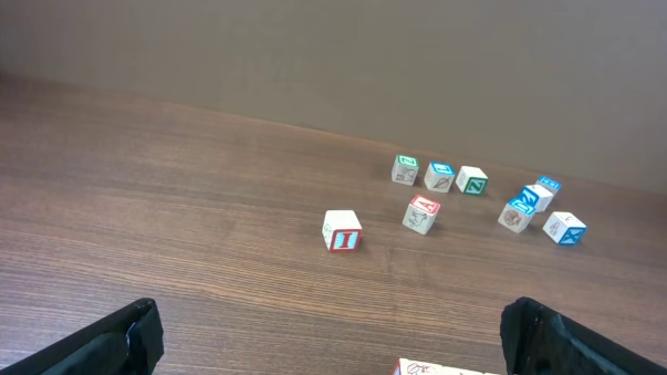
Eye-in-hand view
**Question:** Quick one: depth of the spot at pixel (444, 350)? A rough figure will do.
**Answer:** about 11 inches

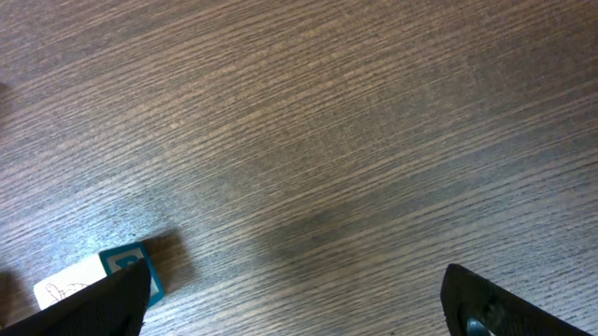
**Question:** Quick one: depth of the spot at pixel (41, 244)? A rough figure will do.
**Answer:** about 6 inches

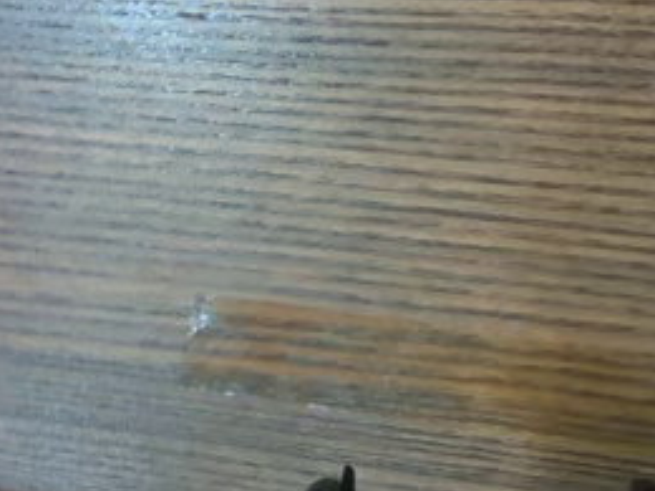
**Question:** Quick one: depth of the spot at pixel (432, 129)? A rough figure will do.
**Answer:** about 5 inches

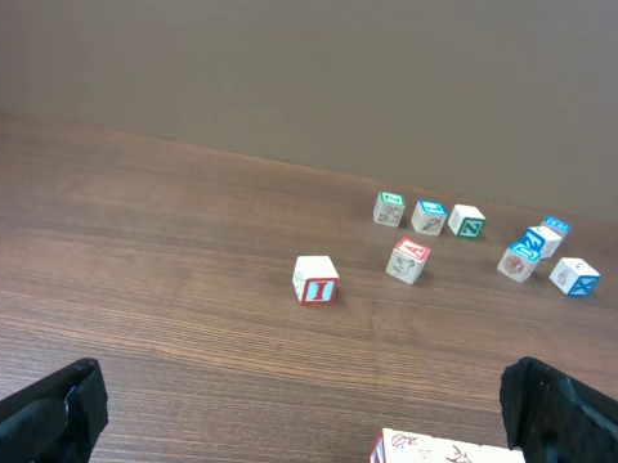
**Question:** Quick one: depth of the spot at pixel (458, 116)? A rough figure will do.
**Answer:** about 23 inches

